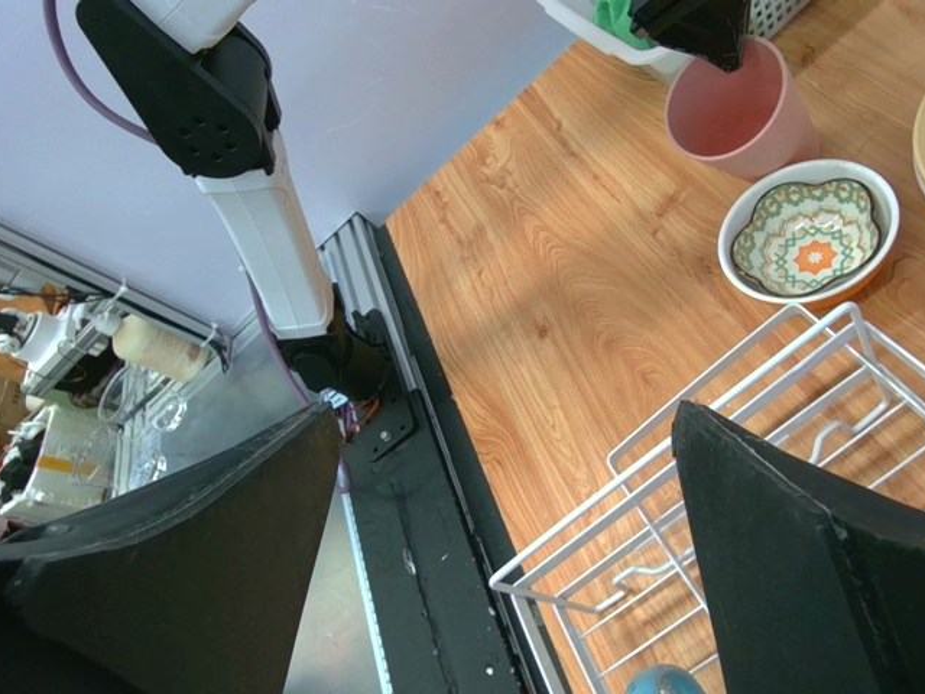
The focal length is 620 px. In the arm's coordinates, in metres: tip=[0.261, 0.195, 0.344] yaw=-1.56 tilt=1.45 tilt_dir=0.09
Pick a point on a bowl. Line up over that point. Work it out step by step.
Bowl: at (815, 232)
Spot straight below the gripper: (791, 605)
Error right in the picture ≈ 0.080 m
Error up in the picture ≈ 0.254 m
Picture right, in the arm's axes = (cos(yaw), sin(yaw)) = (cos(-1.56), sin(-1.56)) = (0.011, -1.000)
Picture up, in the arm's axes = (-sin(yaw), cos(yaw)) = (1.000, 0.011)
Move = error right × picture right + error up × picture up = 0.080 × (0.011, -1.000) + 0.254 × (1.000, 0.011) = (0.255, -0.077) m
Goal = tip + move = (0.261, 0.195) + (0.255, -0.077) = (0.516, 0.118) m
Distance to move = √(0.255² + (-0.077)²) = 0.266 m
Lined up before moving (within 0.02 m)? 0.266 ≥ 0.02, so no
